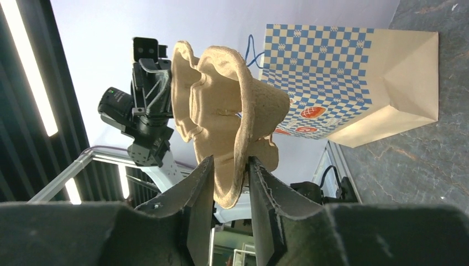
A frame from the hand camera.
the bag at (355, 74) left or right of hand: right
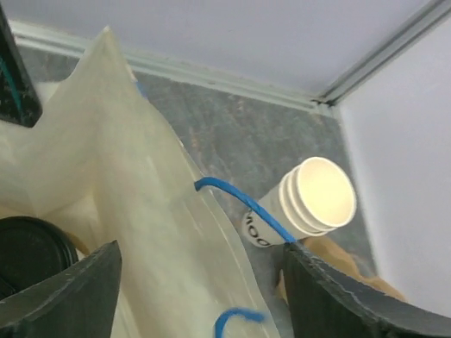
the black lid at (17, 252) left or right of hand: left
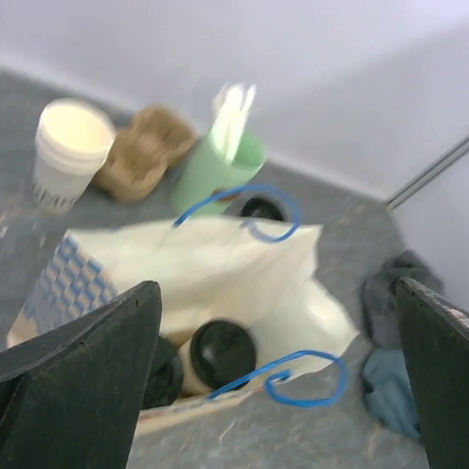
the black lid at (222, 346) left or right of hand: left
